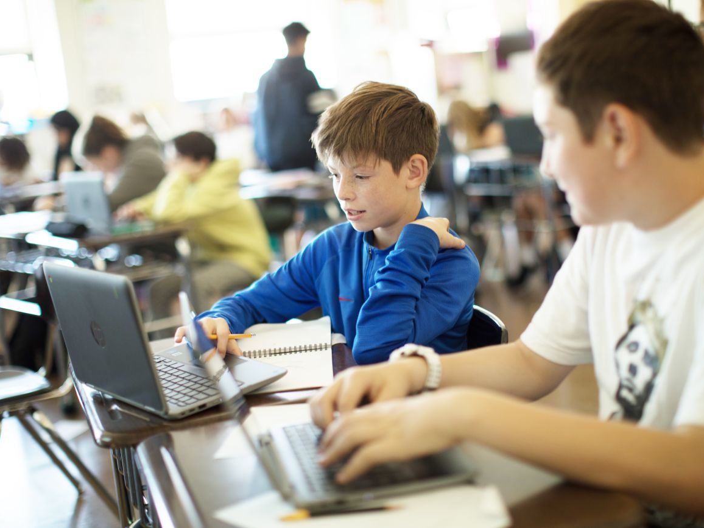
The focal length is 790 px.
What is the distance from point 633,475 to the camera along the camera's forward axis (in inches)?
26.6

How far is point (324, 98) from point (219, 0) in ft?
13.5

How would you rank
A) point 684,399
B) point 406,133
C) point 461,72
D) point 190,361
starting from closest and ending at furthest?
point 684,399, point 190,361, point 406,133, point 461,72

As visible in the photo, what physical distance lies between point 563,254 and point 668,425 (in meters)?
4.51

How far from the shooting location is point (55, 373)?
3.69m

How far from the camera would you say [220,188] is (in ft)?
11.9

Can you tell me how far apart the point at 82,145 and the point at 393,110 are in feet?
10.0

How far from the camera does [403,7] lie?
28.3 ft

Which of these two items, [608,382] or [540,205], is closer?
[608,382]

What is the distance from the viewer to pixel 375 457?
0.70 metres

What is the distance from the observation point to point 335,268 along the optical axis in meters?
1.56

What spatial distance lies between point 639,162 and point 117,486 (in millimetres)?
1053

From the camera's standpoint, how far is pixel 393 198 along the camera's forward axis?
4.79ft

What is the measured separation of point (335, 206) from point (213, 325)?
3277 mm

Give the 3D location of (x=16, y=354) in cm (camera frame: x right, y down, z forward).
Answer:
(-144, 39, 343)

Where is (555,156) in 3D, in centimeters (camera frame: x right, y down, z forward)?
(21, -11, 81)

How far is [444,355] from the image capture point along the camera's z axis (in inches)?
39.8

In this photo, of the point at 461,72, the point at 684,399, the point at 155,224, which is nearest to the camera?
the point at 684,399

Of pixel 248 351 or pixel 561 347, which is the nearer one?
pixel 561 347

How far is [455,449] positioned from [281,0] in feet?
26.5

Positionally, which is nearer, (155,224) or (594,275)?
(594,275)

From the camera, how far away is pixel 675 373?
0.80 meters

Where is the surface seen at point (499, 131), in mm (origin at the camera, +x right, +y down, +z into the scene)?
(1010, -908, 5389)
